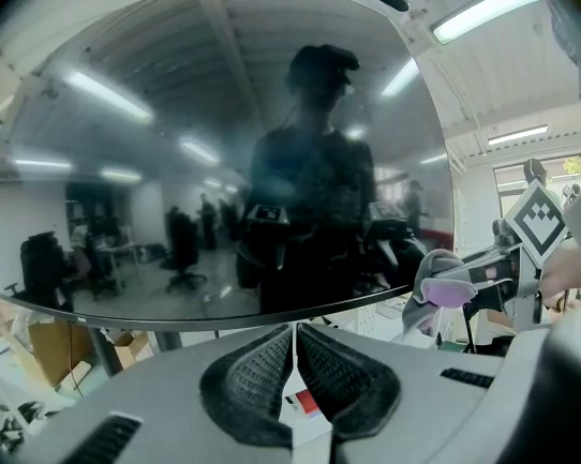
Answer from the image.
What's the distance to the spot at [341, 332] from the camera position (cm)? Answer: 8.5 centimeters
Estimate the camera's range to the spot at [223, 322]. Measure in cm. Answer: 17.4 centimeters
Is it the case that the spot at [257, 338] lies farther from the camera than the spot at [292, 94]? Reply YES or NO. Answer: NO
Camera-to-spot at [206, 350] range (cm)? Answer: 6.3 centimeters
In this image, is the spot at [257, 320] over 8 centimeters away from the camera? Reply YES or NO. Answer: YES
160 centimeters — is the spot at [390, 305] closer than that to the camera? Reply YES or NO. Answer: YES
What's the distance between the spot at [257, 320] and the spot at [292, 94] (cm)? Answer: 29.2 centimeters
